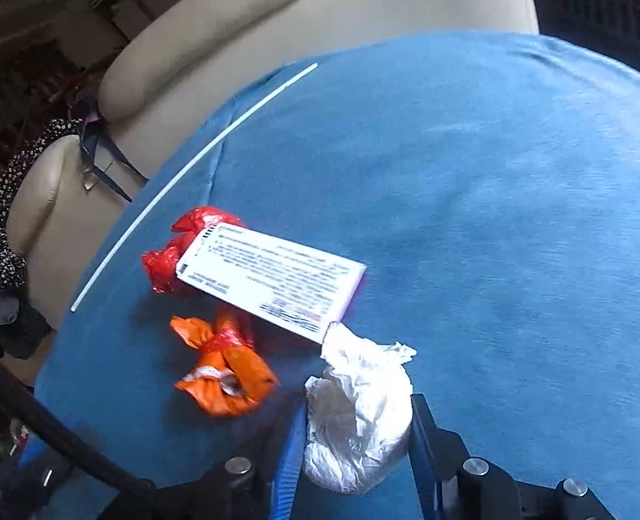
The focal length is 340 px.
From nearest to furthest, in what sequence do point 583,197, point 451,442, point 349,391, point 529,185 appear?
point 451,442
point 349,391
point 583,197
point 529,185

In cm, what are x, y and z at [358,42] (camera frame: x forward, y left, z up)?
(52.3, -5.7, 39.8)

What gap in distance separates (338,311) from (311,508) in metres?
0.09

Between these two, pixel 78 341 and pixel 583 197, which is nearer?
pixel 583 197

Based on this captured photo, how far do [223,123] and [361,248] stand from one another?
45.1 centimetres

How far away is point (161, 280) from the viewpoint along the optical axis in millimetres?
228

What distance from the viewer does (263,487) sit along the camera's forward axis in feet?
0.21

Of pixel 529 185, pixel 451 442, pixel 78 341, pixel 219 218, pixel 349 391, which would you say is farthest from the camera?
pixel 78 341

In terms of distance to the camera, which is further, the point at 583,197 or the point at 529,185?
the point at 529,185

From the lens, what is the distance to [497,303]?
13.6cm

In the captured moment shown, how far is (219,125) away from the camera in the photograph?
544 mm

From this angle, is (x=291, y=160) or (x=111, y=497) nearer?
(x=111, y=497)

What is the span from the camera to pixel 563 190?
15.2 centimetres

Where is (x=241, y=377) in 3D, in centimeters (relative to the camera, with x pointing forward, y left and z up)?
(16.0, 4.0, -5.8)

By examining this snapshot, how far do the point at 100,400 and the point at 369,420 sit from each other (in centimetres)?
29.7

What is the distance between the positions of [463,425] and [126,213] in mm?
626

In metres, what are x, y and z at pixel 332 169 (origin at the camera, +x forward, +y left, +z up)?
(0.268, -0.009, 0.074)

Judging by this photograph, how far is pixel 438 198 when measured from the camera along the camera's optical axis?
7.58 inches

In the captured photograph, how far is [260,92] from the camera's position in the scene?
21.21 inches

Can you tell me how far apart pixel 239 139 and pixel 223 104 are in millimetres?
219

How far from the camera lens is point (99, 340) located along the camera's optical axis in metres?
0.33

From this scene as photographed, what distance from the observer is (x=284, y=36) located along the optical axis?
514 millimetres

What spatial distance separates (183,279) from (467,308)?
0.16 meters
